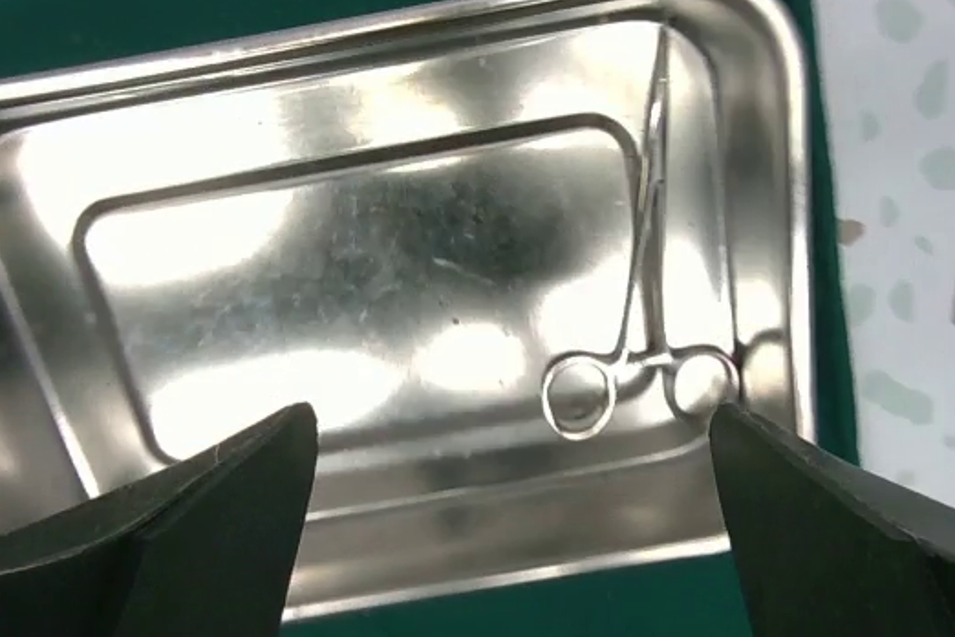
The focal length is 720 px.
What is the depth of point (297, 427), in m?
0.137
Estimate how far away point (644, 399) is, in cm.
24.5
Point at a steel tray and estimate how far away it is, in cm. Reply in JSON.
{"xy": [364, 218], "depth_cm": 22.1}
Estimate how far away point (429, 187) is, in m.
0.219
